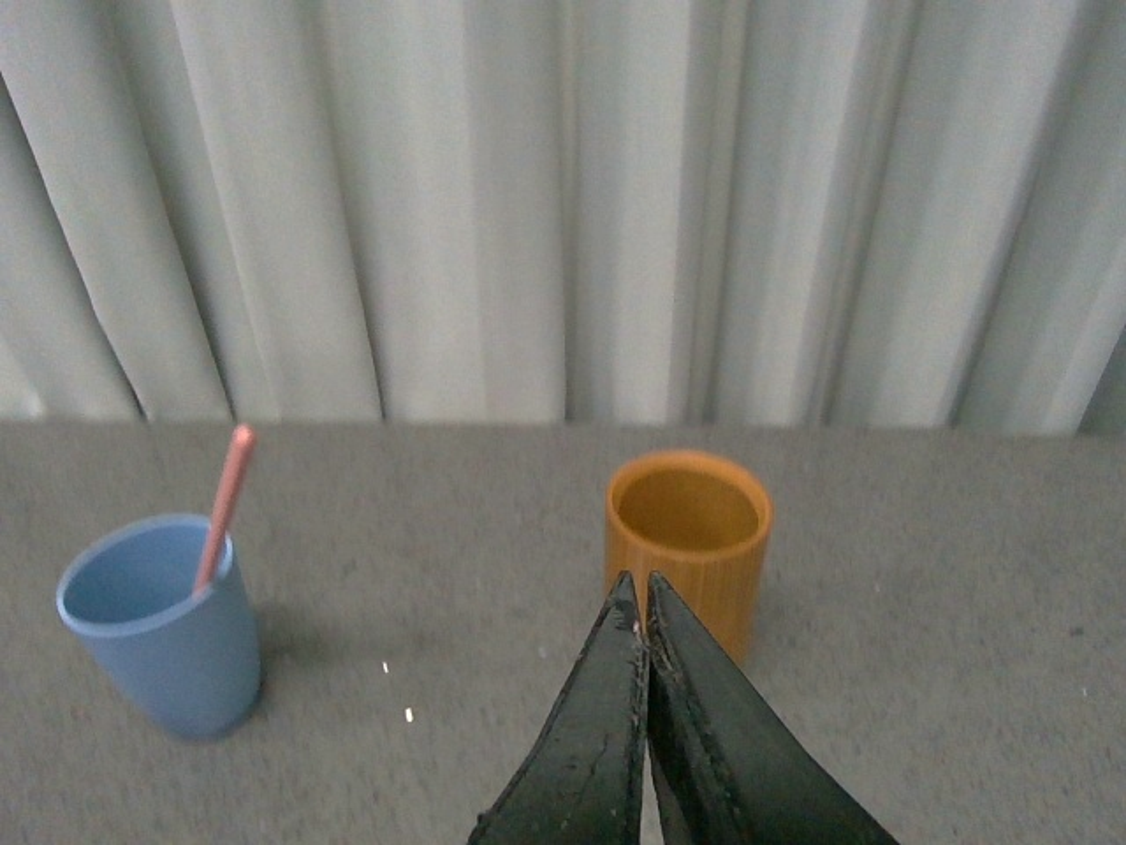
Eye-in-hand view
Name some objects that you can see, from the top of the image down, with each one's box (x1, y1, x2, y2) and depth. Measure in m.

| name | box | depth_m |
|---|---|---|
| pink stick | [194, 424, 257, 595] | 0.276 |
| orange cup | [605, 451, 772, 662] | 0.395 |
| blue cup | [56, 514, 260, 739] | 0.341 |

